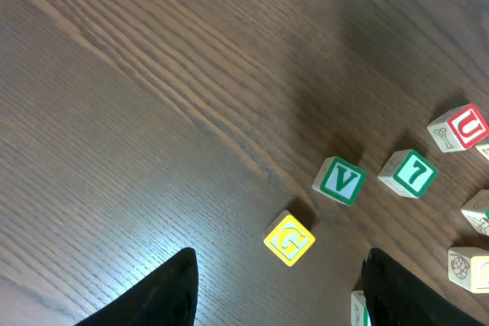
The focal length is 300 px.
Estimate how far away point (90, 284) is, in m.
0.246
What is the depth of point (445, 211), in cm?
27.5
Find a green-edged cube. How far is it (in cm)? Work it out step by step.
Location: (409, 173)
Edge pixels: (388, 159), (427, 187)
Size in the image = sqrt((427 - 388)^2 + (187 - 159)^2) = 48 px
Actual size: about 3.9 cm
Distance = focal length * actual size / size in the image = 300 * 3.9 / 48 = 24.4 cm
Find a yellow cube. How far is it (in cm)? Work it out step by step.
Location: (289, 239)
Edge pixels: (274, 252), (301, 224)
Size in the image = sqrt((301 - 274)^2 + (252 - 224)^2) = 39 px
Actual size: about 3.0 cm
Distance = focal length * actual size / size in the image = 300 * 3.0 / 39 = 23.1 cm
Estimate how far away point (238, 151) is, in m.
0.262
